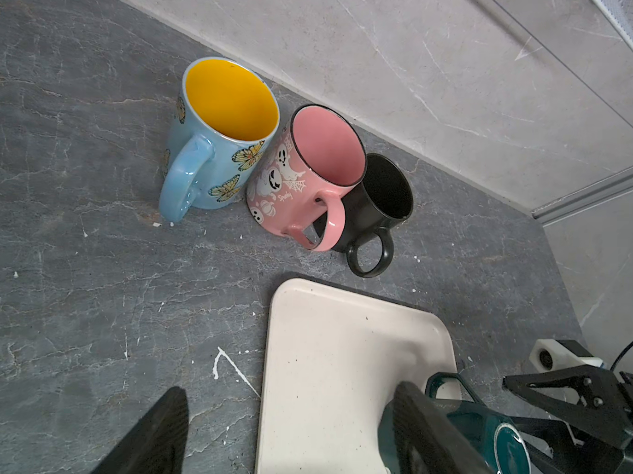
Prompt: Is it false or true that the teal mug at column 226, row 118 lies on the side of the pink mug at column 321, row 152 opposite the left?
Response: false

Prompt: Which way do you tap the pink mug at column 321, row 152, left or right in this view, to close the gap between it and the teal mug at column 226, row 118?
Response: left

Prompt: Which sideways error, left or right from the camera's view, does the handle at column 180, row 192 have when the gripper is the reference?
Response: left

